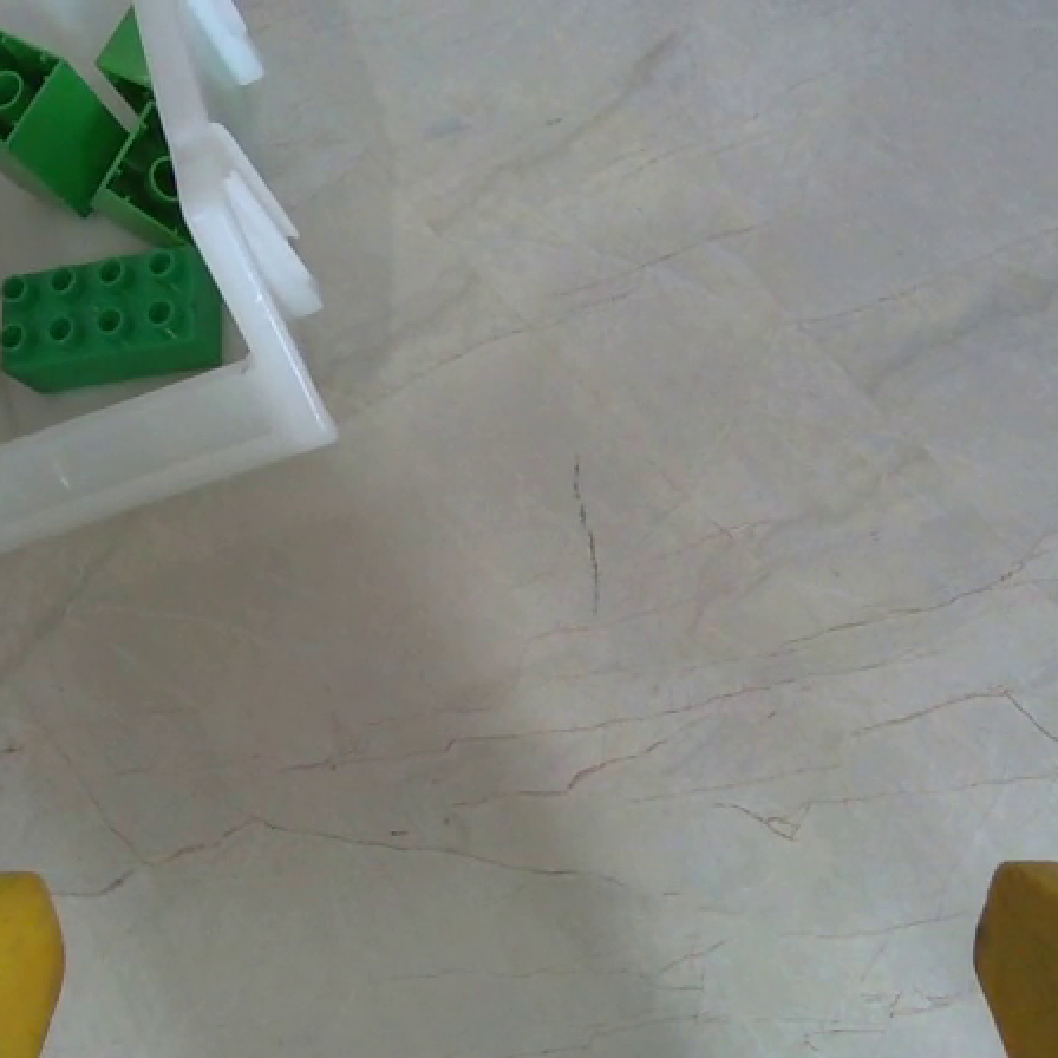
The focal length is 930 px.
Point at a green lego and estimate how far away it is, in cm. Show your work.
Position in the image: (126, 317)
Endpoints: (99, 261), (118, 380)
Size in the image = √((118 - 99)² + (380 - 261)²) = 121 px
Real size ≈ 3.5 cm
Depth = focal length · real size / size in the image = 930 · 3.5 / 121 = 26.9 cm
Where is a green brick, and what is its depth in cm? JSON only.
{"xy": [138, 194], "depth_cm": 27.8}
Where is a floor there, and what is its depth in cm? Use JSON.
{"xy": [556, 754], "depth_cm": 24.9}
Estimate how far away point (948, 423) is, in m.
0.246
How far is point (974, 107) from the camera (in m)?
0.261
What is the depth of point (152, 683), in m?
0.276
